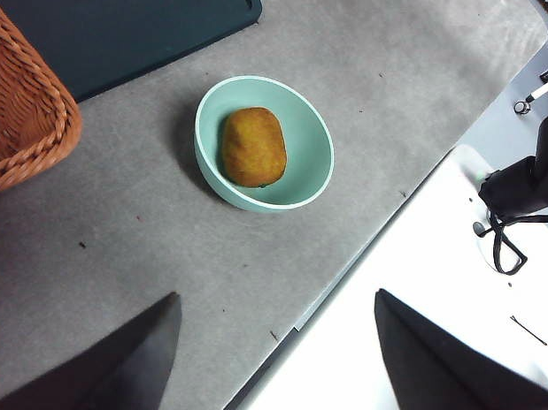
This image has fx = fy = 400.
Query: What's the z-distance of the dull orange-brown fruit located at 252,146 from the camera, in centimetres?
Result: 32.4
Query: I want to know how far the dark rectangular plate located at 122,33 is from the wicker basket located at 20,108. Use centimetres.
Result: 13.0
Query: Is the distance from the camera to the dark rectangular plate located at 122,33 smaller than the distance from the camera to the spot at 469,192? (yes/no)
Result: Yes.
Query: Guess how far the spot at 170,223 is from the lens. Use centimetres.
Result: 31.9
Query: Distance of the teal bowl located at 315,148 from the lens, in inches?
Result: 14.2
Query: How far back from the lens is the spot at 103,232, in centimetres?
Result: 29.5
